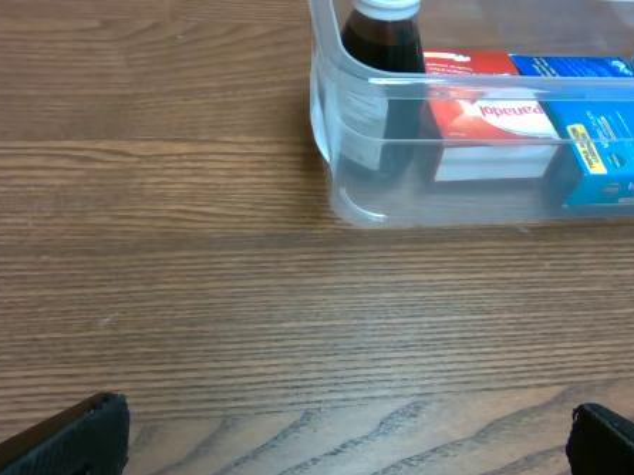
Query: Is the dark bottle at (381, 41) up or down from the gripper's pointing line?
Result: Up
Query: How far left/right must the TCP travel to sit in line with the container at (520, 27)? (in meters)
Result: 0.110m to the right
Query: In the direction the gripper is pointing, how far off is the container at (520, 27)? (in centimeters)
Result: 25.4cm
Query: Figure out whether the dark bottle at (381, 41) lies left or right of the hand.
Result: Right
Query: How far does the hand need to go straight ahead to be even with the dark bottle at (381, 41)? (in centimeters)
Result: 15.2cm
